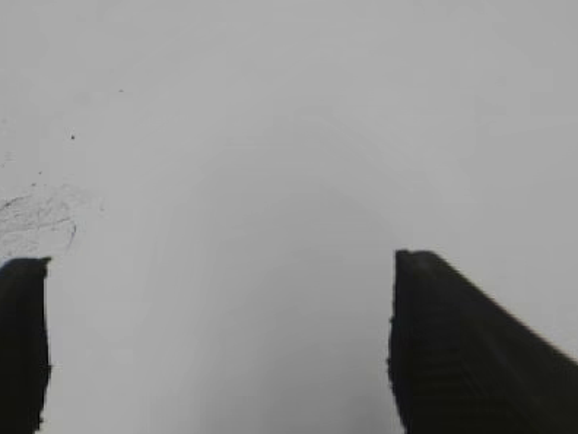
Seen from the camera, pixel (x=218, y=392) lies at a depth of 0.353 m.
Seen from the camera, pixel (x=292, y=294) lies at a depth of 0.382 m.
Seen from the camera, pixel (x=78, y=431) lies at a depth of 0.340 m.
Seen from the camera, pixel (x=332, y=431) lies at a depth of 0.348 m.
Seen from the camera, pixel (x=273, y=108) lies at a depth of 0.446 m.
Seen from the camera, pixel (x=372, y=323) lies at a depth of 0.376 m.
